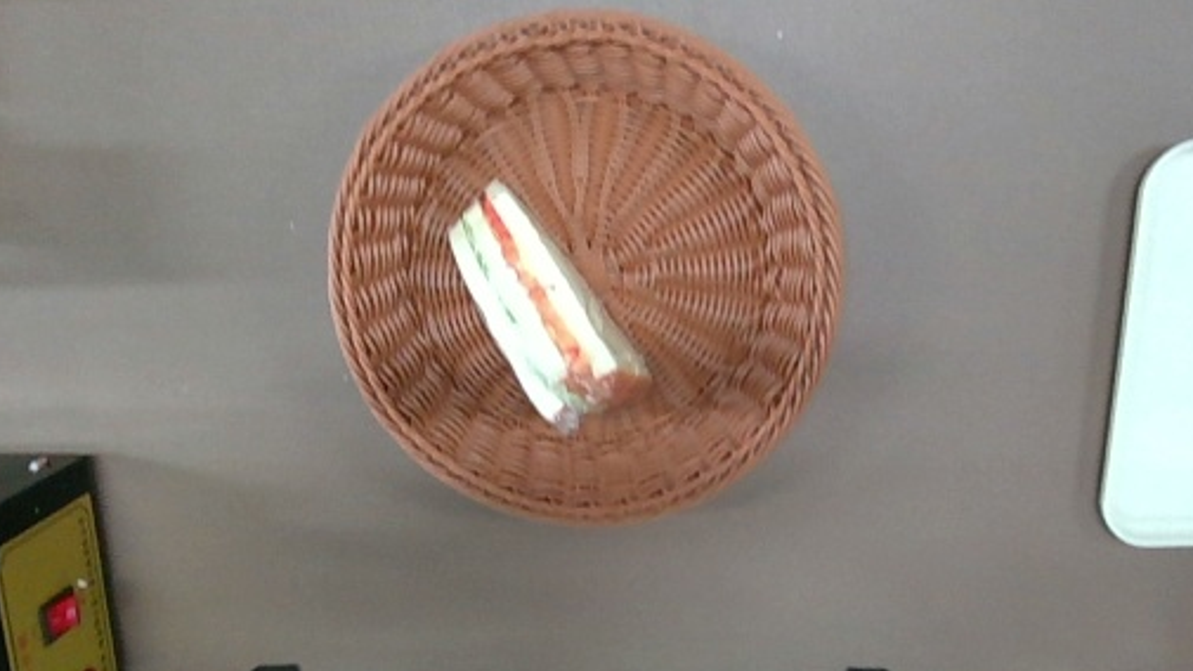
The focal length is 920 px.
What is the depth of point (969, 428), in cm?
60.5
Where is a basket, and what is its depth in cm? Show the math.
Position in the image: (761, 164)
Edge pixels: (329, 266), (842, 266)
Apparent size = 842 − 329 = 513 px
True size ≈ 29.2 cm
Distance = focal length × true size / apparent size = 920 × 29.2 / 513 = 52.4 cm
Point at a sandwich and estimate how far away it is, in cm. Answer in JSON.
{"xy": [544, 305], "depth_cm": 48.9}
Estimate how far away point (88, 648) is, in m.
0.585
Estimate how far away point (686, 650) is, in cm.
64.1
